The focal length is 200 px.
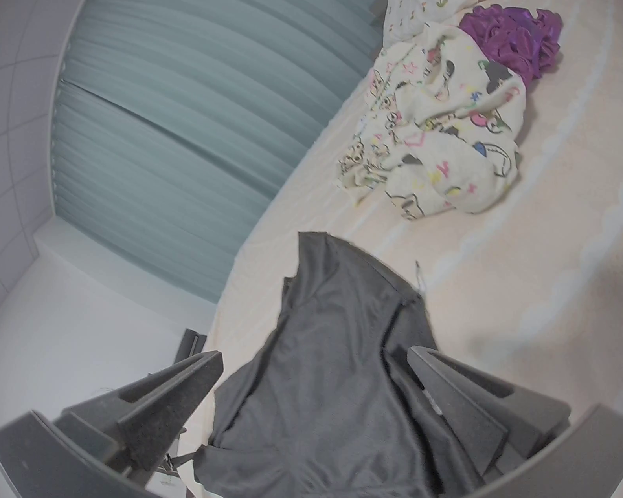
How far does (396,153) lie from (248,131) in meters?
1.42

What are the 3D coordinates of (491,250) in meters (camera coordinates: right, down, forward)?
(0.135, 0.001, 0.122)

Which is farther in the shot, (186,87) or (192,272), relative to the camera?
(192,272)

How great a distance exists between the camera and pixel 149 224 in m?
1.66

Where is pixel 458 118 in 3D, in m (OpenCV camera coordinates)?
(0.131, -0.117, 0.139)

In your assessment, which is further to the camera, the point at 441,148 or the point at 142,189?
the point at 142,189

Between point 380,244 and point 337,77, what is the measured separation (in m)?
1.41

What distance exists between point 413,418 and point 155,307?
2.63 meters

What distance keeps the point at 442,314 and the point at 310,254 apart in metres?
0.23

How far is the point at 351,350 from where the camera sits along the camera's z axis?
185 mm

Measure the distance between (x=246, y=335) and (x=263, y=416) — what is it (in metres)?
0.26

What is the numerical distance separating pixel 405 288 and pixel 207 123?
5.383 ft

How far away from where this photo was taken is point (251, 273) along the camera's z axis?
30.29 inches

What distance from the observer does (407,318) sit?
6.09 inches

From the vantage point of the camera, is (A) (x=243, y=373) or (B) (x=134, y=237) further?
(B) (x=134, y=237)

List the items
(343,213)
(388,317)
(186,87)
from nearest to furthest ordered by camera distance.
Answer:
(388,317) → (343,213) → (186,87)

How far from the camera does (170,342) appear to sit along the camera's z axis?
1844 millimetres

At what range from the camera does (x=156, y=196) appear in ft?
4.97

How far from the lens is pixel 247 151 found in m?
1.38

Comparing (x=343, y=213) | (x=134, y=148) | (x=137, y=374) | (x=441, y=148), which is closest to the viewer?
(x=441, y=148)

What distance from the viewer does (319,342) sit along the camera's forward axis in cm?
23.5

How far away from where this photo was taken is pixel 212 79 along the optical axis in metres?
1.04

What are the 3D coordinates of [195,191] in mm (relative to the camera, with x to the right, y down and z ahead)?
(-983, -490, 1541)
